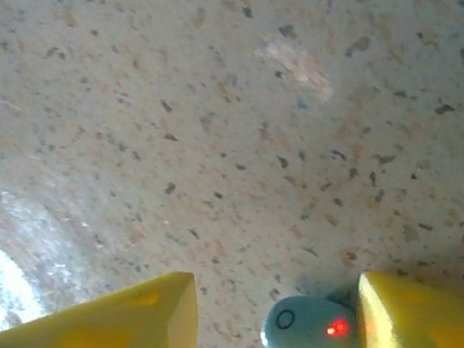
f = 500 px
Operator: What left-right and up-down translation of the end effector aligns it with the small pale teal earbud, leaving depth alone?
Robot: Relative to where the gripper currently aims, the small pale teal earbud lies 0.007 m to the right and 0.010 m down.
